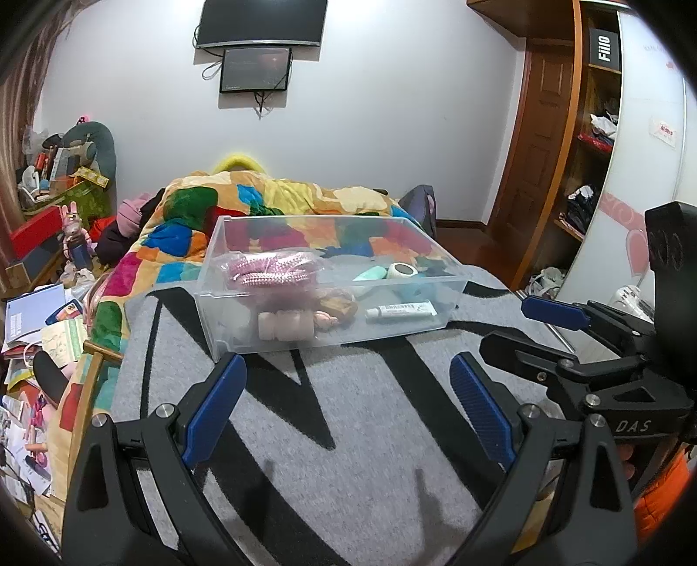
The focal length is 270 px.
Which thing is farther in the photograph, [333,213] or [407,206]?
[407,206]

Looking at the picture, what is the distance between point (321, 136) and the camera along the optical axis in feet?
5.024

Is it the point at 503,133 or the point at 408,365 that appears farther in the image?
the point at 503,133

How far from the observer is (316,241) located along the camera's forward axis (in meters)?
0.346

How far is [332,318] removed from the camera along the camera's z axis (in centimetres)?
22.9

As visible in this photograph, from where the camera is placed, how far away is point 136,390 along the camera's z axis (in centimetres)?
16.1

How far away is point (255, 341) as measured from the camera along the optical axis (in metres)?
0.219

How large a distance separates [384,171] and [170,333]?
185.8cm

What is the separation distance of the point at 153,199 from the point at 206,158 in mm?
859

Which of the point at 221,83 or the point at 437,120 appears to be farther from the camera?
the point at 437,120

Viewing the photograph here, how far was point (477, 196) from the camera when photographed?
220.5cm

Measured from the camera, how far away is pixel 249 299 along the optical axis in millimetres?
191

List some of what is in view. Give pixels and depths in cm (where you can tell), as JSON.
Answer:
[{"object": "blanket", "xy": [349, 436], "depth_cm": 17.6}, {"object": "clear bin", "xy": [331, 288]}]

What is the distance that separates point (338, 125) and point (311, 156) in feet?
0.904

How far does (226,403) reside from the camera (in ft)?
0.278

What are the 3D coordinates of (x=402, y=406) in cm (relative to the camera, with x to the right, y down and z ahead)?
(4.5, 10.4, 20.2)

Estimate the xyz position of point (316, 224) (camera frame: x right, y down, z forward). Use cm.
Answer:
(-4.1, -7.4, 33.5)

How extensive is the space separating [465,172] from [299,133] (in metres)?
1.414
